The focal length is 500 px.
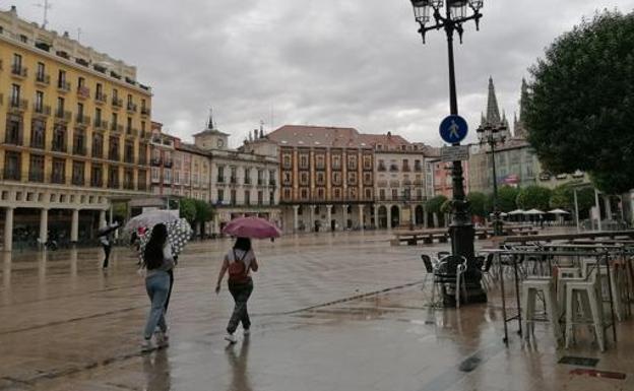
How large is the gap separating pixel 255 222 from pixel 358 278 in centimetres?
741

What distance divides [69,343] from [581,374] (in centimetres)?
629

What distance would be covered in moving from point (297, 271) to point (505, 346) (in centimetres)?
1124

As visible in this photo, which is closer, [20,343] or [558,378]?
[558,378]

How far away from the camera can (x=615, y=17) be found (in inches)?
572

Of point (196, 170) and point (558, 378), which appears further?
point (196, 170)

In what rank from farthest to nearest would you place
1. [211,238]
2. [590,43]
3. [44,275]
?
1. [211,238]
2. [44,275]
3. [590,43]

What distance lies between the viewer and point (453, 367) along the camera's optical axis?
509 cm

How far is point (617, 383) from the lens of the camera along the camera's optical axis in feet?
14.6

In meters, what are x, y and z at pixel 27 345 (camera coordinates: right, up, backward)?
(-3.94, -2.05, -6.80)

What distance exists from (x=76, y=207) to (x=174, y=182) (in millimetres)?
19294

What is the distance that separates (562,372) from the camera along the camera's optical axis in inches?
189

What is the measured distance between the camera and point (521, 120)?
16.8 meters

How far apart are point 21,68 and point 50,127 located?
5.50 metres

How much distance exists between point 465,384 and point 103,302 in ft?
28.9

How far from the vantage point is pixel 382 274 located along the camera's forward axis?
1457cm

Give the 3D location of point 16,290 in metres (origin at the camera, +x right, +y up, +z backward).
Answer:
(-8.12, -2.58, -13.47)

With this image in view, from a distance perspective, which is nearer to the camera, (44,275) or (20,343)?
(20,343)

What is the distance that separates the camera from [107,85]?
52.0 metres

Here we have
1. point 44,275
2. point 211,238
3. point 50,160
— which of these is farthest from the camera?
point 211,238

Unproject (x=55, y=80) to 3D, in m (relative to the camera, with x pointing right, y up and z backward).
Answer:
(-24.21, 10.62, -46.09)

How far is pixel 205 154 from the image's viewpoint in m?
74.9

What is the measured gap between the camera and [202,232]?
69.8m
